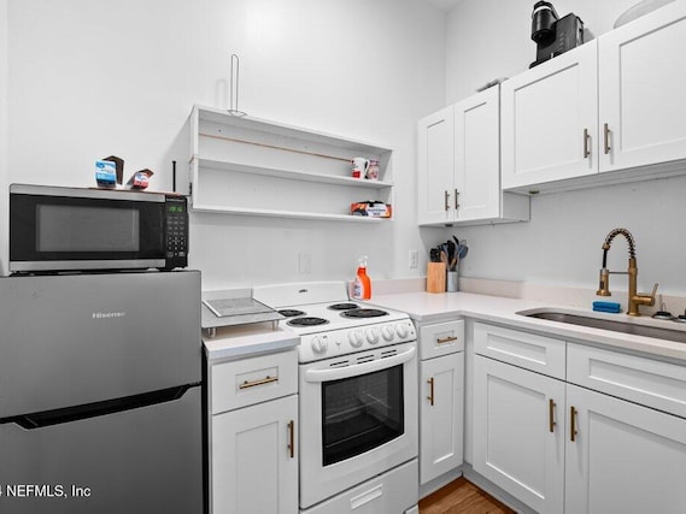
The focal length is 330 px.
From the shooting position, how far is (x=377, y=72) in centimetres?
238

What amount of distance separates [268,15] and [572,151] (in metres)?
1.83

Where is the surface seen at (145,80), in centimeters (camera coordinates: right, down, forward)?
(-97, -87, 162)

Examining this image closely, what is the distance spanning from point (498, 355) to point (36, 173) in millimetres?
2259

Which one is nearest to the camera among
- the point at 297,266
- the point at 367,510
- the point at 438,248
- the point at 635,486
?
the point at 635,486

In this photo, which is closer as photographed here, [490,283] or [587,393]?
[587,393]

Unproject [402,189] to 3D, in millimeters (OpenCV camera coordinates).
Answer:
(444, -504, 2485)

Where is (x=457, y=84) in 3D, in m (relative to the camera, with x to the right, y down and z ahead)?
(0.91, -1.36, 2.62)

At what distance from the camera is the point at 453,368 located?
5.79 ft

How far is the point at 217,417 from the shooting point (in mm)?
1151

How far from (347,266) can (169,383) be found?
1.36 metres

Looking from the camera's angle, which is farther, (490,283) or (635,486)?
(490,283)

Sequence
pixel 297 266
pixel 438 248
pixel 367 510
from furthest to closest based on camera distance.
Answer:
1. pixel 438 248
2. pixel 297 266
3. pixel 367 510

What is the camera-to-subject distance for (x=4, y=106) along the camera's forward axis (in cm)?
132

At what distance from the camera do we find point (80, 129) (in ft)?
4.86

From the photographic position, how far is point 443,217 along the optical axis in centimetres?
231

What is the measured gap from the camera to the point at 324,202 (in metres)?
2.16

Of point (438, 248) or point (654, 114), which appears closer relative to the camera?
point (654, 114)

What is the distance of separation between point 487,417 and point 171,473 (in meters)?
1.44

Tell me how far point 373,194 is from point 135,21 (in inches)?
62.5

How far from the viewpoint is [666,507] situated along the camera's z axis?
1123 mm

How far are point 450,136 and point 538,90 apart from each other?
58 cm

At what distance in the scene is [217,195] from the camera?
1800 millimetres
